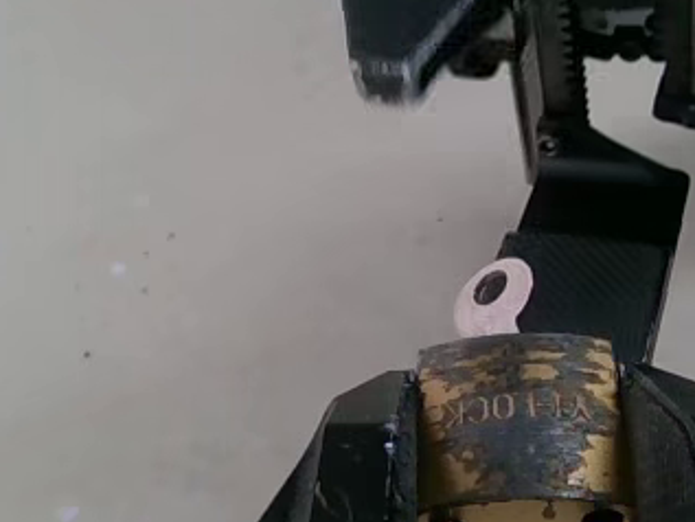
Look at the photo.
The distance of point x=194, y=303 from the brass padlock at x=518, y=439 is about 19 cm.
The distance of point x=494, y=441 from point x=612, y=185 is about 8 cm.
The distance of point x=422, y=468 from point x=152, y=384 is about 17 cm.
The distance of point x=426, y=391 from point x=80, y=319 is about 19 cm.
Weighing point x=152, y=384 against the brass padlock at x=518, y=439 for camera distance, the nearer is the brass padlock at x=518, y=439.
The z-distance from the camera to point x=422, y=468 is 9 cm.
